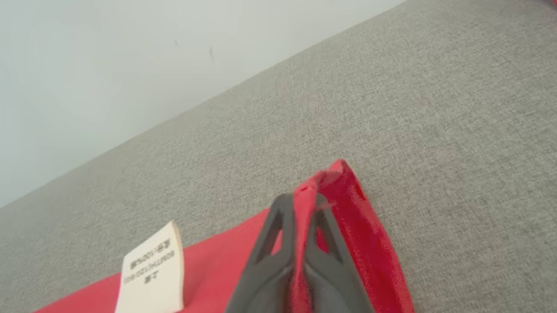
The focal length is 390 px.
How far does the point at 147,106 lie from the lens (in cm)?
61.0

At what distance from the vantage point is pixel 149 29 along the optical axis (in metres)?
0.546

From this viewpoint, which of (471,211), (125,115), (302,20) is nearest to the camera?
(471,211)

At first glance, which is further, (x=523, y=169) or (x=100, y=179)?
(x=100, y=179)

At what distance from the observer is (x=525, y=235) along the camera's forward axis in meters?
0.131

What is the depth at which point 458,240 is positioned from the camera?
5.59 inches

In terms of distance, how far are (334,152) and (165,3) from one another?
405 millimetres

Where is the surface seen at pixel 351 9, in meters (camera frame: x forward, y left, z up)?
(0.518, -0.096, 0.192)

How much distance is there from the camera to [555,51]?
193 millimetres

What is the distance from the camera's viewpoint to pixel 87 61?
57.3 centimetres

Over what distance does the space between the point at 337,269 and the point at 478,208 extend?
0.100 metres

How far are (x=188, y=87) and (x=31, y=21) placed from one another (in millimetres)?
212

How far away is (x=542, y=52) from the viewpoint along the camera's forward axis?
19.7cm

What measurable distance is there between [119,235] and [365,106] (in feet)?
0.600

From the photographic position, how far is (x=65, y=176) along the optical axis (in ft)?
1.411

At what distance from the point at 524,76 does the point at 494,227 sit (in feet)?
0.311

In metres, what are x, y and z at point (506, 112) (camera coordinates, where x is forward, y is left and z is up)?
(0.178, -0.109, 0.022)

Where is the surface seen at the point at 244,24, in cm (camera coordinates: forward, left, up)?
(53.8, 4.3, 17.5)

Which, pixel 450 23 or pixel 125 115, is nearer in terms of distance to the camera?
pixel 450 23

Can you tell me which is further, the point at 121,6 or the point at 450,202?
the point at 121,6

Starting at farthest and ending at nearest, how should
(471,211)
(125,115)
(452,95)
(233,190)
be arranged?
(125,115) → (233,190) → (452,95) → (471,211)

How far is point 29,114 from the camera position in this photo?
0.623 meters
